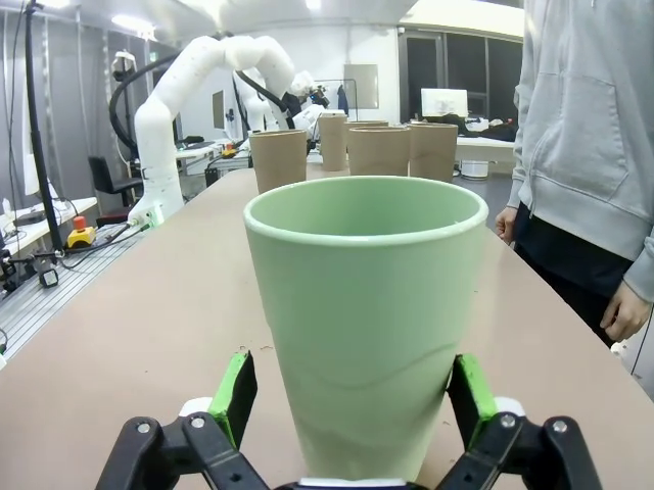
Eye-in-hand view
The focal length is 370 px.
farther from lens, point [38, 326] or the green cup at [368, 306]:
Point [38, 326]
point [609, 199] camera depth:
0.464 m
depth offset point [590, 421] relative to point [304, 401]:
0.088 m
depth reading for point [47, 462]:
0.181 m
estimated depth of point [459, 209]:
0.111 m
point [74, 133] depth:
3.384 m
